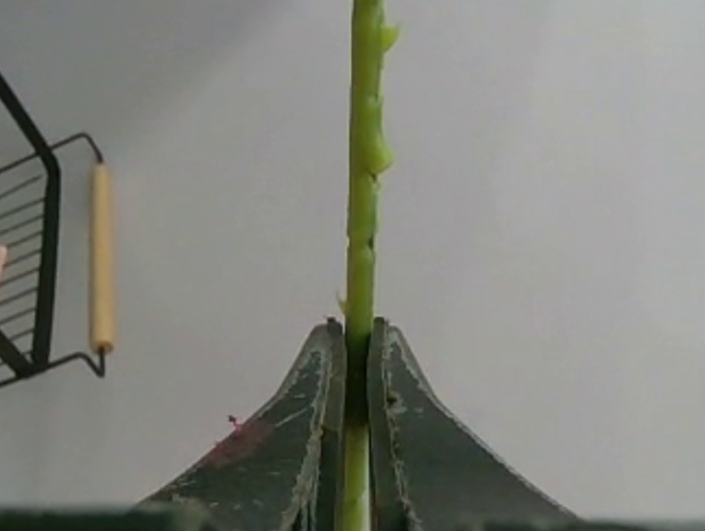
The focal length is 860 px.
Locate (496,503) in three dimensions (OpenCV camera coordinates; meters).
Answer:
(0.013, 0.022, 0.078)

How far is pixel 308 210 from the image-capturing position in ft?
2.614

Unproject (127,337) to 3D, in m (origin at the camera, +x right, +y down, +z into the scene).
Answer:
(-0.206, 0.066, 0.797)

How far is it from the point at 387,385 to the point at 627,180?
0.677 metres

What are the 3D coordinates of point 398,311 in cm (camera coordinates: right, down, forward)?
(4.1, 4.0, 75.1)

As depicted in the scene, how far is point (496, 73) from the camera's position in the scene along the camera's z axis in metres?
0.795

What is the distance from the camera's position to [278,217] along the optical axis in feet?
2.627

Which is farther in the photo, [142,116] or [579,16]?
[142,116]

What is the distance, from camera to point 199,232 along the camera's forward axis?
81.3 cm

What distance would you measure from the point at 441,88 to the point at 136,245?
0.326 m

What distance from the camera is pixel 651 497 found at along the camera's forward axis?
0.668m

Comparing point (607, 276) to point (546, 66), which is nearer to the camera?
point (607, 276)

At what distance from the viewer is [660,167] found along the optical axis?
0.739m

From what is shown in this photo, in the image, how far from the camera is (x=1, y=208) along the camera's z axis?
2.750 feet

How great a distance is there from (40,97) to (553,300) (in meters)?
0.559

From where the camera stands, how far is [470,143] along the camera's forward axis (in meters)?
0.781

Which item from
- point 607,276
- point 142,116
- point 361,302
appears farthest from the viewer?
point 142,116

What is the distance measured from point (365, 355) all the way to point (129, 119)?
0.780 m

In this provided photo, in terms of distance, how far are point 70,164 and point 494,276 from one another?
432 millimetres

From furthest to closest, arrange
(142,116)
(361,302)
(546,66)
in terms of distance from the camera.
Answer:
(142,116) > (546,66) > (361,302)

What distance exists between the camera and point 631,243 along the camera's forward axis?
72.6 centimetres

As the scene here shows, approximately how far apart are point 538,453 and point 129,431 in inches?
14.02

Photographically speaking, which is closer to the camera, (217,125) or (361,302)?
(361,302)
